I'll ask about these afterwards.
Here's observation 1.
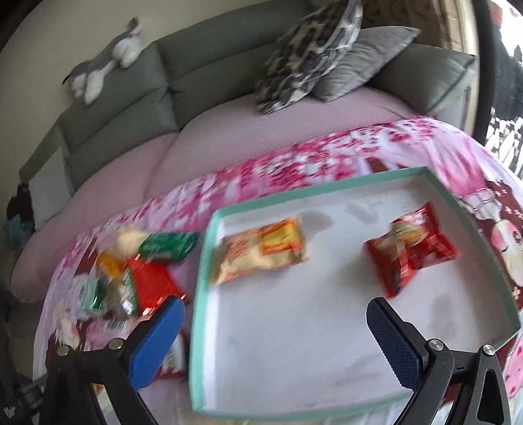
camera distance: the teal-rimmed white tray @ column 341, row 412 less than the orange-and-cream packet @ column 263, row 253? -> Yes.
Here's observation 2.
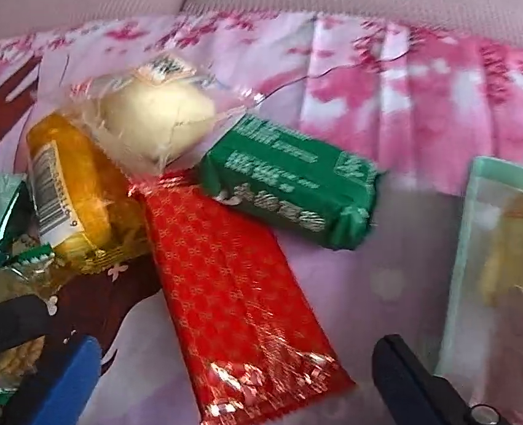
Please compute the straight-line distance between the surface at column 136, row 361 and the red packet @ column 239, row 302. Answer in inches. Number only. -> 2.2
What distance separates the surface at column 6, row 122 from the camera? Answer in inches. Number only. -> 9.4
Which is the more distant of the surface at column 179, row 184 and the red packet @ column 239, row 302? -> surface at column 179, row 184
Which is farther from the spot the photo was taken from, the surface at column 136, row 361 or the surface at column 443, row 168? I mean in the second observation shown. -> surface at column 443, row 168
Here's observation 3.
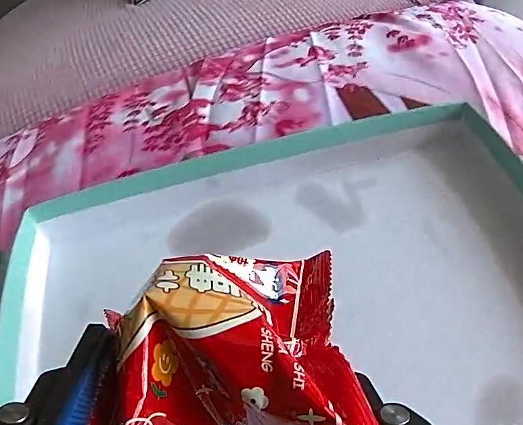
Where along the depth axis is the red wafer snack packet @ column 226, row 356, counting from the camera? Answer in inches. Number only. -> 3.1
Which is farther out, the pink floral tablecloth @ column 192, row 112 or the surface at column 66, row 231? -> pink floral tablecloth @ column 192, row 112
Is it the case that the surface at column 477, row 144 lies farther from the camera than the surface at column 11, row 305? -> Yes.
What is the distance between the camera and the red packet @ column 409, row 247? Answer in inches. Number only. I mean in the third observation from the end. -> 5.6
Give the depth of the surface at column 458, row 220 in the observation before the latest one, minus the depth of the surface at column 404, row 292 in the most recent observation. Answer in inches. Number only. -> -1.2
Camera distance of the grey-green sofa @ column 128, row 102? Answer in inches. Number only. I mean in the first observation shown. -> 32.8
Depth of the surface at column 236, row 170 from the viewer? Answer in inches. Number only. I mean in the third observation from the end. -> 15.4
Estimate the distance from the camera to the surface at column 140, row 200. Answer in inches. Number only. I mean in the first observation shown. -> 20.8
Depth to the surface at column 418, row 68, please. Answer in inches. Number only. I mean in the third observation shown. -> 12.6
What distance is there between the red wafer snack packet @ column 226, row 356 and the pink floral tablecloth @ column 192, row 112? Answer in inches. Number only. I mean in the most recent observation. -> 10.2
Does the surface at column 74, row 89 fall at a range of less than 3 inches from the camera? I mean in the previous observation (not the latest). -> No.
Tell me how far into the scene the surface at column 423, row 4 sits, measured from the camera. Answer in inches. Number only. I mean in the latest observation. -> 16.2
